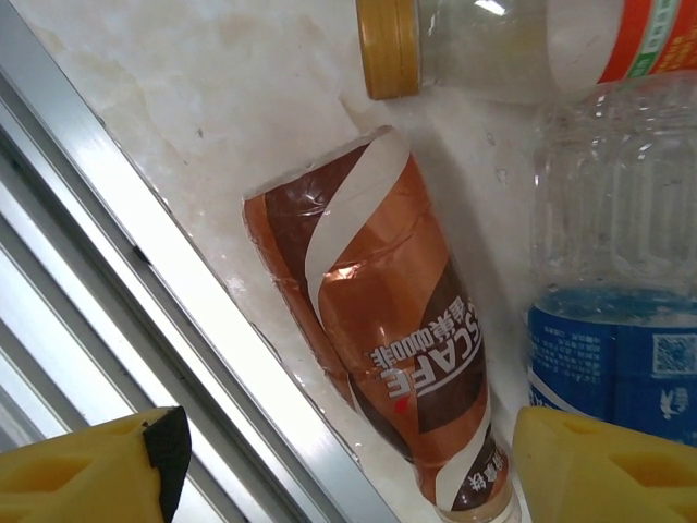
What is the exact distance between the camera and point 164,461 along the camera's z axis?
0.083m

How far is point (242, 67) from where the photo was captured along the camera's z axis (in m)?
0.167

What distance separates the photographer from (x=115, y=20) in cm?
16.4

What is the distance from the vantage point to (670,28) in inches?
4.62

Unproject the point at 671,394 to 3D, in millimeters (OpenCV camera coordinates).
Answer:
(92, 37, 121)

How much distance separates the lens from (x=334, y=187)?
0.111m

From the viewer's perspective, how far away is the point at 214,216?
0.175m

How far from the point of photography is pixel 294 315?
13.3cm

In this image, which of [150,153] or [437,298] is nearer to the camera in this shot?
[437,298]

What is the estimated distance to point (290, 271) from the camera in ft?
0.402

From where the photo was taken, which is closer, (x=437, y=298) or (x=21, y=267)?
(x=437, y=298)

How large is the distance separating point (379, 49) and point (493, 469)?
0.150 meters

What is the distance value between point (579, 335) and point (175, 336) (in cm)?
15.4

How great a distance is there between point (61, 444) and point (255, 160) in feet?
0.408

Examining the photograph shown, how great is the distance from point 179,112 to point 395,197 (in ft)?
0.345

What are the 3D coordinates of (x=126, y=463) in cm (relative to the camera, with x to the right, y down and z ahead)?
(-3.6, 3.2, 7.0)

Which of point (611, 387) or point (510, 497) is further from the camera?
point (510, 497)
